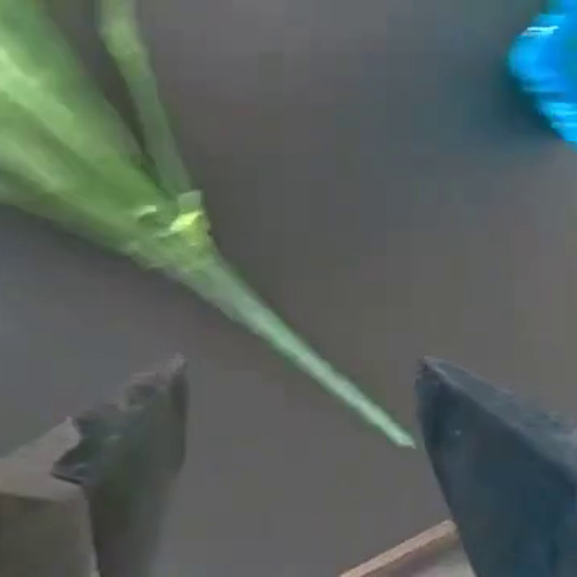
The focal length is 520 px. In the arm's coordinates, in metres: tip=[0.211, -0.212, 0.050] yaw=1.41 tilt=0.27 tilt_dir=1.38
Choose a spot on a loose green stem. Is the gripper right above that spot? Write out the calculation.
Loose green stem: at (274, 337)
Going straight down, the gripper lands at: (238, 282)
Offset right in the picture ≈ 0.013 m
Offset up in the picture ≈ -0.021 m
Picture right, in the arm's axes = (cos(yaw), sin(yaw)) = (cos(1.41), sin(1.41)) = (0.160, 0.987)
Picture up, in the arm's axes = (-sin(yaw), cos(yaw)) = (-0.987, 0.160)
Move = offset right * picture right + offset up * picture up = 0.013 * (0.160, 0.987) + (-0.021) * (-0.987, 0.160) = (0.023, 0.009) m
Target = tip + move = (0.211, -0.212) + (0.023, 0.009) = (0.234, -0.203) m
Distance to move = sqrt(0.023^2 + 0.009^2) = 0.025 m
Lined up (within 0.02 m)? 0.025 >= 0.02, so no
